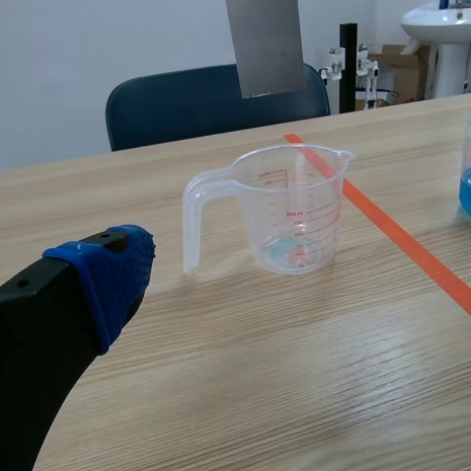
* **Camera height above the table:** 20.7 cm
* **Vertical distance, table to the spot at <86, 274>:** 15.8 cm
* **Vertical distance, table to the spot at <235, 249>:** 0.0 cm
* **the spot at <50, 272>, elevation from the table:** 16.3 cm
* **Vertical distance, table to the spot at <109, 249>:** 15.8 cm
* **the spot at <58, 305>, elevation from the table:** 15.8 cm
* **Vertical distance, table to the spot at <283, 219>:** 6.3 cm
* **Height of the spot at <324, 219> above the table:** 5.4 cm
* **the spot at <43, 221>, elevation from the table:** 0.0 cm
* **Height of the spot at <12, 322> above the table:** 16.3 cm
